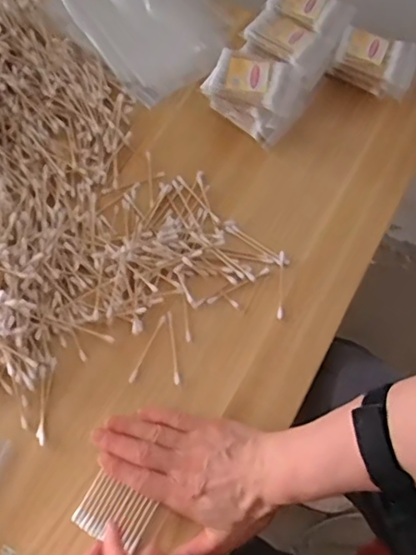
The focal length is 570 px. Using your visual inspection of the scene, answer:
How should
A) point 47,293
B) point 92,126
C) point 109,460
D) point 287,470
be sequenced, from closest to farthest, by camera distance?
1. point 287,470
2. point 109,460
3. point 47,293
4. point 92,126

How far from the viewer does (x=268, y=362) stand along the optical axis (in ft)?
1.70

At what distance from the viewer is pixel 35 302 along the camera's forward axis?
0.53 m

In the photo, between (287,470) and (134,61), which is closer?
(287,470)

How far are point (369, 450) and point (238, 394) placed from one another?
15.7cm

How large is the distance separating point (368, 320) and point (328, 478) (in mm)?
579

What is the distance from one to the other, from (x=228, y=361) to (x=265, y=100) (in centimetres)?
25.7

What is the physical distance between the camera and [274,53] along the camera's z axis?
0.58 meters

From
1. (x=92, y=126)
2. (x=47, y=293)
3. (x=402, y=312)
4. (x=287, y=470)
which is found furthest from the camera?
(x=402, y=312)

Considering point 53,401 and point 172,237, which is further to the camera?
point 172,237

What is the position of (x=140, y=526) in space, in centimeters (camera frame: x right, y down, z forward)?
(-5.2, 19.7, 46.1)

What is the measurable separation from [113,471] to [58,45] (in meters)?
0.45

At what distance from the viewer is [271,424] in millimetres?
491

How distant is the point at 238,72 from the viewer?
566 mm

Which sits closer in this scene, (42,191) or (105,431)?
(105,431)

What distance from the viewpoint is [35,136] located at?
602 mm

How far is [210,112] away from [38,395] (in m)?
0.34

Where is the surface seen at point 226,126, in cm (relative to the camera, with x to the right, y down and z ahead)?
(2.1, -16.3, 61.2)

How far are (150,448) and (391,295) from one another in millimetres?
610

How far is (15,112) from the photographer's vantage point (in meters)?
0.60

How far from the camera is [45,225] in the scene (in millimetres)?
550

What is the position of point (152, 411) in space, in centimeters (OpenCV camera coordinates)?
(-4.6, 11.4, 49.3)

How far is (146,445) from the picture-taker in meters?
0.47
